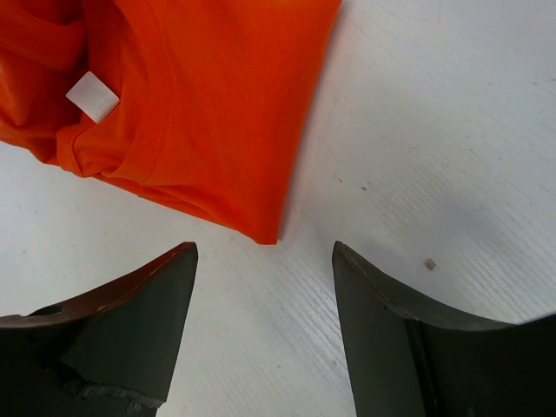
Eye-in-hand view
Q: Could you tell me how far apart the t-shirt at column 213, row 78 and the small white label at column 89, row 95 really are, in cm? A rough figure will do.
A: Around 11 centimetres
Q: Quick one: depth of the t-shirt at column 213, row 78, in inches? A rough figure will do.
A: Around 8 inches
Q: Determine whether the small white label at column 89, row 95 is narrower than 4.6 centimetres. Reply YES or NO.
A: YES
